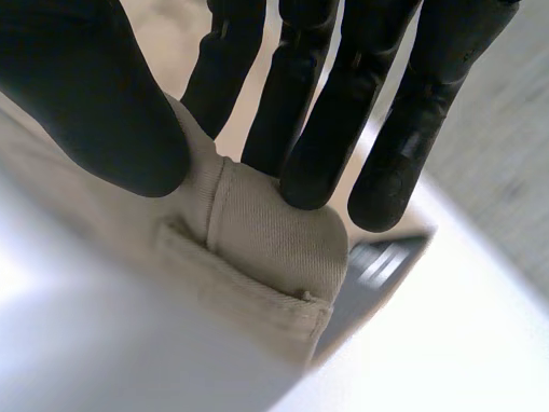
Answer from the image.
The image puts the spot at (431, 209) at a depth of 57.5 centimetres.
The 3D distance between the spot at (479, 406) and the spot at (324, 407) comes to 16.4 centimetres.
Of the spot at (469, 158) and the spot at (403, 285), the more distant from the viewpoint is the spot at (469, 158).
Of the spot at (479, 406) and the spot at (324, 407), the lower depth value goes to the spot at (324, 407).
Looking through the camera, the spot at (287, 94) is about 14.1 centimetres away.
